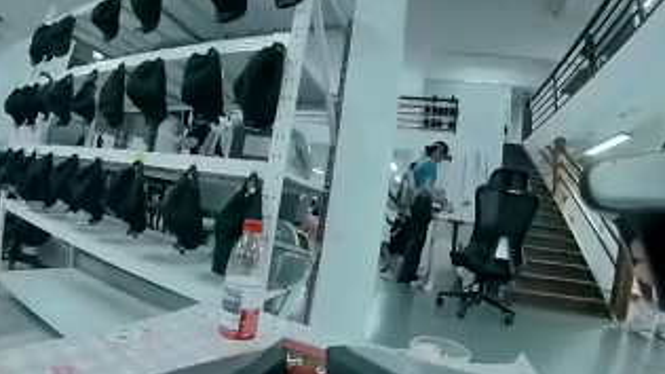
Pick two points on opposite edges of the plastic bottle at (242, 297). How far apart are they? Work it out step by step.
Physical span ≈ 19.0 cm
Endpoints: (239, 339), (248, 221)
Apparent span = √((248 - 239)² + (339 - 221)²) = 118 px
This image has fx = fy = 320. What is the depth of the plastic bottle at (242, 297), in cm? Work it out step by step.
Depth = focal length × physical span / apparent span = 320 × 19.0 / 118 = 51.5 cm
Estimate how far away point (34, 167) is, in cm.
130.8
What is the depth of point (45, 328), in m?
1.461
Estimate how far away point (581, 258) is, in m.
3.059
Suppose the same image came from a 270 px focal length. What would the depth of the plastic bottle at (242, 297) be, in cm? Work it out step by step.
Depth = focal length × physical span / apparent span = 270 × 19.0 / 118 = 43.5 cm
